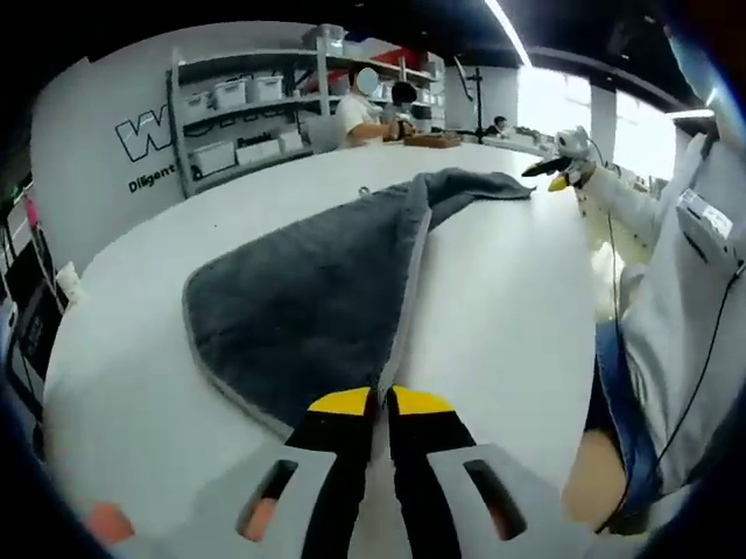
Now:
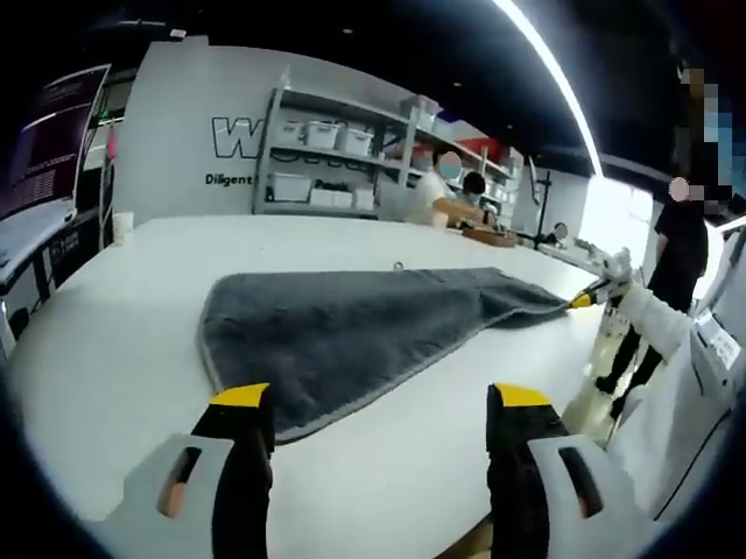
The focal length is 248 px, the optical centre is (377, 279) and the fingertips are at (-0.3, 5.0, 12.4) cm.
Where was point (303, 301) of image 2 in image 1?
[292, 262]
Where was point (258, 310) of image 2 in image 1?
[249, 298]
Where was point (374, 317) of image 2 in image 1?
[376, 250]
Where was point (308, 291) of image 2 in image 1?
[289, 250]
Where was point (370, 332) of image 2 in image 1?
[381, 266]
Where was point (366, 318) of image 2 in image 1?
[369, 253]
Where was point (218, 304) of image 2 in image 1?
[200, 312]
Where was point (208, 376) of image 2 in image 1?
[233, 403]
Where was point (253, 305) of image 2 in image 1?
[240, 295]
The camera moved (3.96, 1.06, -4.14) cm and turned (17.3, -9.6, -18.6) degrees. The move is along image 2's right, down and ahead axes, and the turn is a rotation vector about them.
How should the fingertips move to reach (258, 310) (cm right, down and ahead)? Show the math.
In image 1: (249, 298)
Lens distortion: too large to triangulate
Depth by eye: about 26.0 cm
Right of the camera: about -13.8 cm
Down from the camera: about 3.6 cm
From the fingertips = (right, down, depth) - fingertips = (-13.8, 3.6, 26.0) - (-0.3, 5.0, 12.4) = (-13.5, -1.4, 13.6) cm
Between the fingers? no
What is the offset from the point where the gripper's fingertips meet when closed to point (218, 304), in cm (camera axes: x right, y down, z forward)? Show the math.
In image 1: (200, 312)
Lens distortion: too large to triangulate
Depth by eye: about 25.6 cm
Right of the camera: about -19.5 cm
Down from the camera: about 3.1 cm
From the fingertips = (right, down, depth) - fingertips = (-19.5, 3.1, 25.6) - (-0.3, 5.0, 12.4) = (-19.2, -1.9, 13.2) cm
Between the fingers? no
